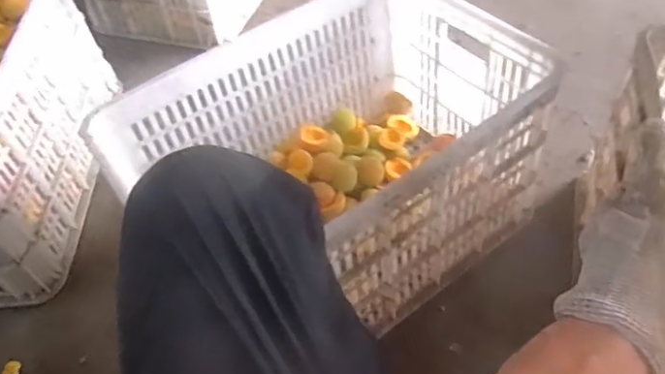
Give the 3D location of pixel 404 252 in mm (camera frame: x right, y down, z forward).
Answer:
(89, 80, 697)

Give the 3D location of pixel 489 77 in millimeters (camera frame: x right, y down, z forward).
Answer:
(217, -151, 777)

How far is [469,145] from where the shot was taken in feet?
2.01

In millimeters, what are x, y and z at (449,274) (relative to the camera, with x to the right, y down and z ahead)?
(163, 121, 787)

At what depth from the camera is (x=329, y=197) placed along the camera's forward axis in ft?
2.95

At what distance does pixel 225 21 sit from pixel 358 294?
742 mm

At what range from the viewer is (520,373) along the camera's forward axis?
29.4cm

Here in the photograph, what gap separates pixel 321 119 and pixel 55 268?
472mm

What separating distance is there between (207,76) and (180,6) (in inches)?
17.37

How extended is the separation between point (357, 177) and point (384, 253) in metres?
0.25

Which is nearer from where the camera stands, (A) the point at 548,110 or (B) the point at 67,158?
(A) the point at 548,110

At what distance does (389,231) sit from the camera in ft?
2.09

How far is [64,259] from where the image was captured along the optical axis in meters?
0.90

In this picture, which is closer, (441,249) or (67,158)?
(441,249)

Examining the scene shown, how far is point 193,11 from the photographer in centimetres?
113.1

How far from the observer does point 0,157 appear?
0.75 meters

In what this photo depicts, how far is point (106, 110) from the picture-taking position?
0.69m

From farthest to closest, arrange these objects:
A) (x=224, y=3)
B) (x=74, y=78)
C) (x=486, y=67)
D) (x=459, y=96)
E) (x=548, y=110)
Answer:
(x=224, y=3)
(x=74, y=78)
(x=459, y=96)
(x=486, y=67)
(x=548, y=110)

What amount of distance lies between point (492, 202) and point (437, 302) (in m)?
0.16

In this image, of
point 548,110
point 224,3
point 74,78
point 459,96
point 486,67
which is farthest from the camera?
point 224,3

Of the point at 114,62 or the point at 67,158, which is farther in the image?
the point at 114,62

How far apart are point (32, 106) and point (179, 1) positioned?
1.334 ft

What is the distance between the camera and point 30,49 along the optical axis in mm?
860
